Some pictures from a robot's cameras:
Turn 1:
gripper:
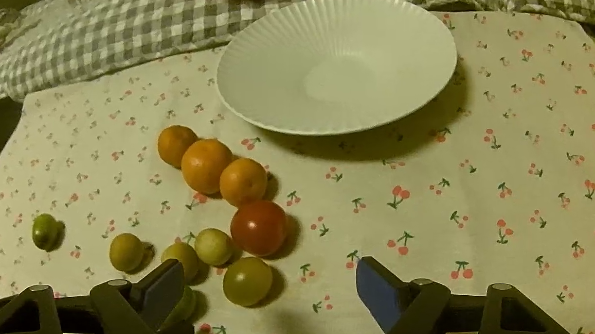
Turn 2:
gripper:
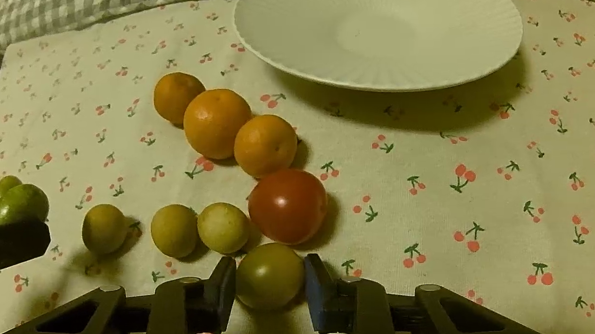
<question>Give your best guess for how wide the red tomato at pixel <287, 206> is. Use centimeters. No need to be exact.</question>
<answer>Approx. 4cm</answer>
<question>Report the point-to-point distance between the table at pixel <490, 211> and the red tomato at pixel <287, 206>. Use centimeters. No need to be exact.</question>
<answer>Approx. 11cm</answer>
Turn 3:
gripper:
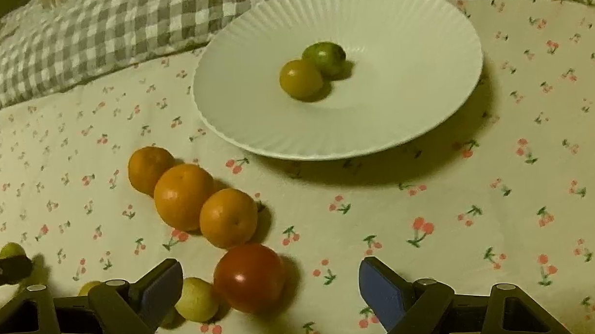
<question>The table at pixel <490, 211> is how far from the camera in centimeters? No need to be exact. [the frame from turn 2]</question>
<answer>Approx. 16cm</answer>
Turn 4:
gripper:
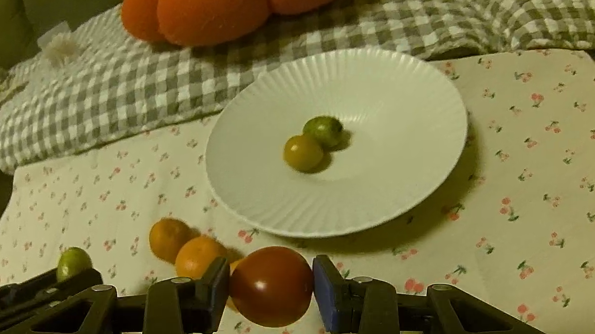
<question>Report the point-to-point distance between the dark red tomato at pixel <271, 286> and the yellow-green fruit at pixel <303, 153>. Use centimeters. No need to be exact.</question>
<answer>Approx. 18cm</answer>
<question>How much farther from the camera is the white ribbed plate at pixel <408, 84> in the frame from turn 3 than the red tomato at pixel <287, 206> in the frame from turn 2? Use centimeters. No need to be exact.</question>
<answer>7cm</answer>
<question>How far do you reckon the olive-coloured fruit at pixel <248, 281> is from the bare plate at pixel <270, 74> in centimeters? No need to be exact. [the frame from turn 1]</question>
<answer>Approx. 20cm</answer>
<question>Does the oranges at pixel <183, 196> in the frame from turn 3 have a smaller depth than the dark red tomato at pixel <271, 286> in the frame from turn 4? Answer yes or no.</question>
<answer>No</answer>
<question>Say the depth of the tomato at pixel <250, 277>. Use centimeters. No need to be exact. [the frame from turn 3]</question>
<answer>Approx. 18cm</answer>
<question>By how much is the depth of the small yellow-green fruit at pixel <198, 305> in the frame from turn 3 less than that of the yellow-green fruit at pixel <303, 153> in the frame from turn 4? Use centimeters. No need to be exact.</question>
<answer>11cm</answer>
